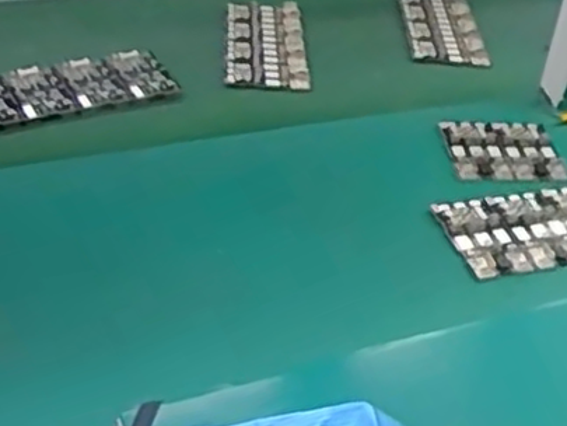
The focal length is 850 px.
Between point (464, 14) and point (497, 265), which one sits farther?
point (464, 14)

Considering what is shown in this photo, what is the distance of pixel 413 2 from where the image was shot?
3.837 ft

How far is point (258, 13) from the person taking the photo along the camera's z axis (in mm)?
1104

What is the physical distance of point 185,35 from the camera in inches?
41.13

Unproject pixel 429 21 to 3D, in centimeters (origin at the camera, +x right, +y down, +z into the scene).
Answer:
(19.5, -25.5, 112.3)

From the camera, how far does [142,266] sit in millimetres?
769

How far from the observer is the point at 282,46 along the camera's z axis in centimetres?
104.5

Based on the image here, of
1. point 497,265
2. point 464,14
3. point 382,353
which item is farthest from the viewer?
point 464,14

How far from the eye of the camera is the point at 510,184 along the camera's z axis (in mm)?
808

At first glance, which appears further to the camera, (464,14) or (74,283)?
(464,14)

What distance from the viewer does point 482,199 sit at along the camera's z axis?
785 millimetres

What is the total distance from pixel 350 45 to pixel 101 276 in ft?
1.550

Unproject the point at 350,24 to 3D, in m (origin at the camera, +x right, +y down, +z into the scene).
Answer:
(0.089, -0.250, 1.119)

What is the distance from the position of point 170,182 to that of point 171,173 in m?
0.015

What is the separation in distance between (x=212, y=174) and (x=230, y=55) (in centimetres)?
25.8

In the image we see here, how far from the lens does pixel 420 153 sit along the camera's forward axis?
0.849 meters

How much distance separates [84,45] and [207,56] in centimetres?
14.7

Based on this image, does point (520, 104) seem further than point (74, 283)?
Yes

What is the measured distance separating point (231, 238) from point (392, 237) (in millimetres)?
146

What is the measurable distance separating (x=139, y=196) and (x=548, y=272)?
0.363 metres

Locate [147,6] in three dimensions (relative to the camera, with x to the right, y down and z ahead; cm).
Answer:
(-18.2, -27.7, 113.4)

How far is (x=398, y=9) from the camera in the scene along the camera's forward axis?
115.0 centimetres

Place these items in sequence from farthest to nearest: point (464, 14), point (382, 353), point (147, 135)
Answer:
1. point (464, 14)
2. point (147, 135)
3. point (382, 353)
